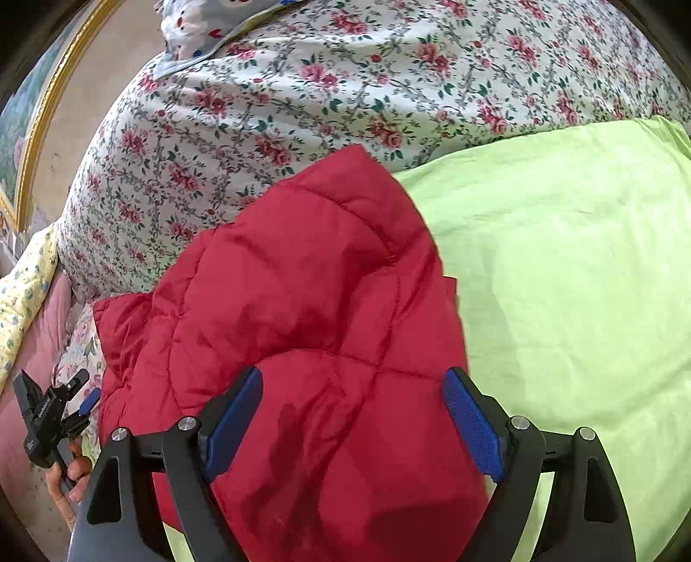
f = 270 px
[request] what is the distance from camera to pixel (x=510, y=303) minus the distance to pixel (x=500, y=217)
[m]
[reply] -0.041
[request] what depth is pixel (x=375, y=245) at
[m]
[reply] 0.168
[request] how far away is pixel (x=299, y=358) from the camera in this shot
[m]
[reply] 0.154
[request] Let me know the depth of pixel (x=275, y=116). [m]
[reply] 0.263
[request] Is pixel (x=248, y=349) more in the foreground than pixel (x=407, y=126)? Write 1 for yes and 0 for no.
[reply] 1
